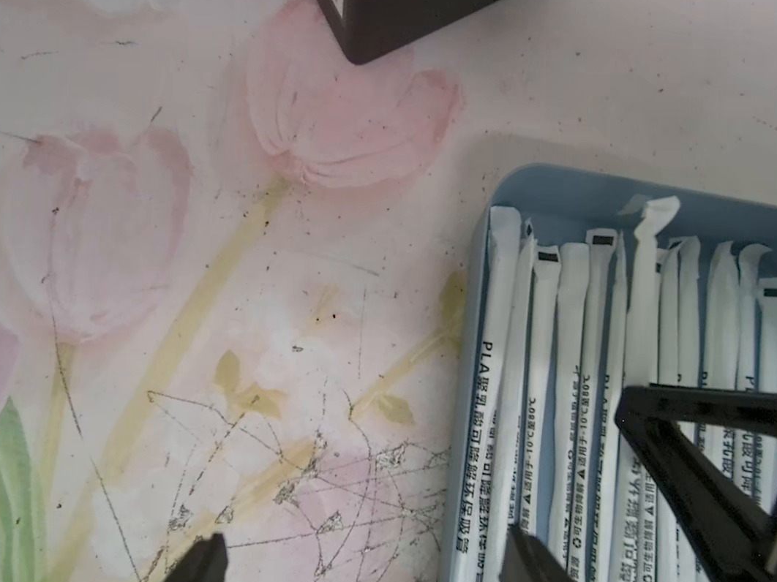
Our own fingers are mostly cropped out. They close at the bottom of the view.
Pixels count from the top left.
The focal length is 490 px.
### With a tolerance of 5 cm, is the gripper pointed at the shallow blue-grey plastic storage box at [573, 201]?
No.

### How far forward, along the gripper's axis, is the shallow blue-grey plastic storage box from the tips of the jaws?
~17.2 cm.

